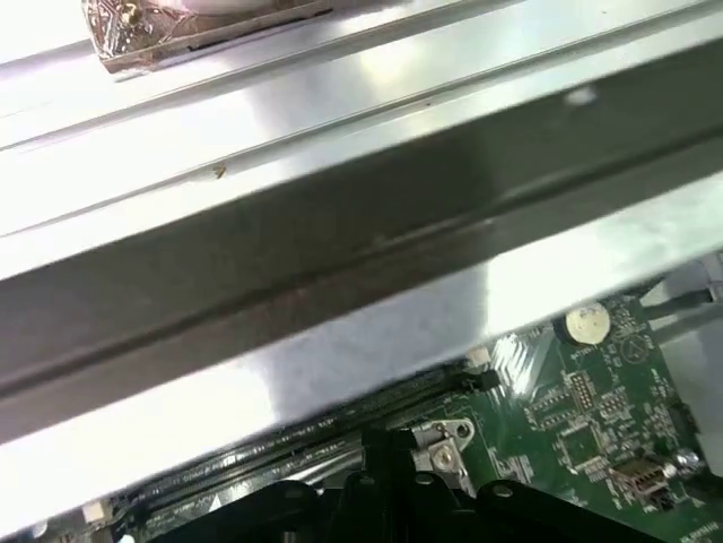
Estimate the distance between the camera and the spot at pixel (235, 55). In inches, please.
8.7 inches
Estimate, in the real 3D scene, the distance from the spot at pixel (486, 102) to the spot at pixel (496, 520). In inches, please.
7.3 inches
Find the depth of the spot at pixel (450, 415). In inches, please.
7.4 inches
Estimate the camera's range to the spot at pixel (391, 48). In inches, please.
8.9 inches
